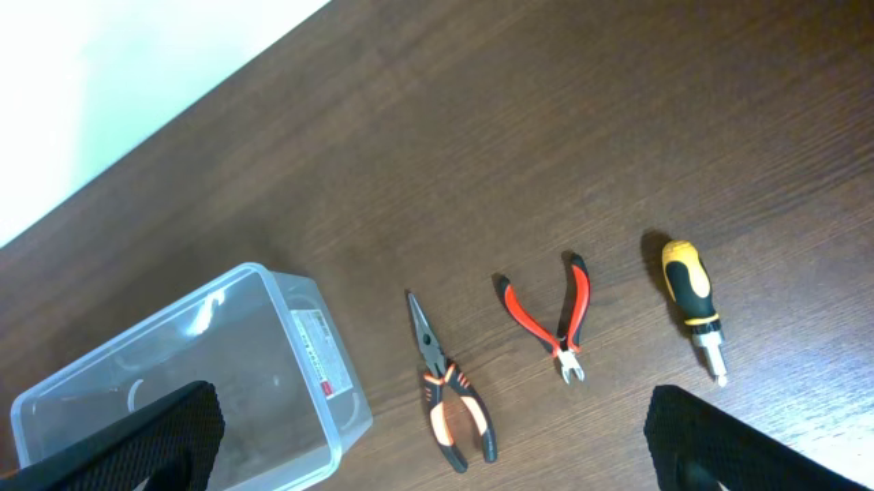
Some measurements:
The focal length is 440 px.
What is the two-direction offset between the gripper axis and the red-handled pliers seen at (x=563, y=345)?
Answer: 0.112m to the right, 0.170m down.
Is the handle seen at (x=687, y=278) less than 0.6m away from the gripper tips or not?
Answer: Yes.
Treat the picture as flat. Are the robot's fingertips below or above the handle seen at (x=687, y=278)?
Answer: Below.
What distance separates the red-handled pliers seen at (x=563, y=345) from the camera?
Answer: 0.386m.
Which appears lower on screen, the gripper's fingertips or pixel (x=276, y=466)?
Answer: Pixel (x=276, y=466).
